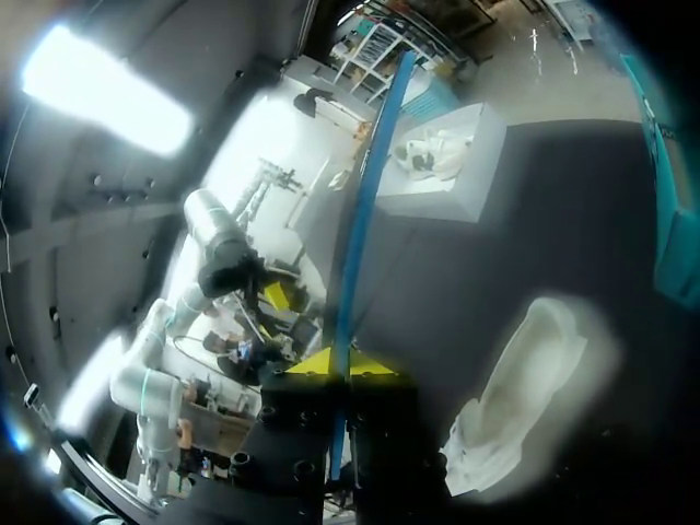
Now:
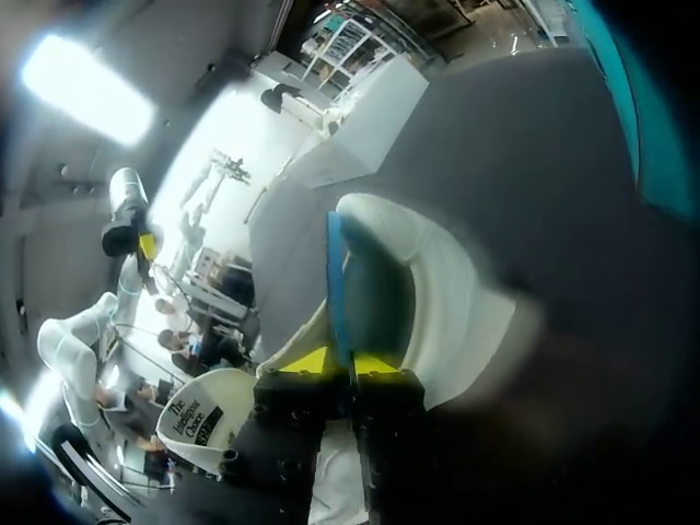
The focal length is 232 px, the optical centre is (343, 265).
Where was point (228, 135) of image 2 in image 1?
[263, 140]
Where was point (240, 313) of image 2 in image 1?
[290, 319]
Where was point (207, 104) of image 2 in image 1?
[239, 110]
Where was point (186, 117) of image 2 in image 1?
[219, 124]
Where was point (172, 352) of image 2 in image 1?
[217, 355]
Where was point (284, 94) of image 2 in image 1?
[317, 98]
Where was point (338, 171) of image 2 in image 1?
[437, 211]
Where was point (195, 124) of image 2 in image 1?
[229, 130]
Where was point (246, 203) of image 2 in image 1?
[287, 208]
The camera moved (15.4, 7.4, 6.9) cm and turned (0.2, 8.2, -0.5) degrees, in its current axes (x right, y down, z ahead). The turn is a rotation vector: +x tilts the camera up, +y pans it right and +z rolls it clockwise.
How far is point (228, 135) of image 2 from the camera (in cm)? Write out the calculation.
Same point in image 1: (263, 140)
Lens distortion: too large to triangulate
Depth by eye ≈ 356.1 cm
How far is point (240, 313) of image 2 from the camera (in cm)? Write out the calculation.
Same point in image 1: (290, 319)
Lens distortion: too large to triangulate
Depth by eye ≈ 197.5 cm
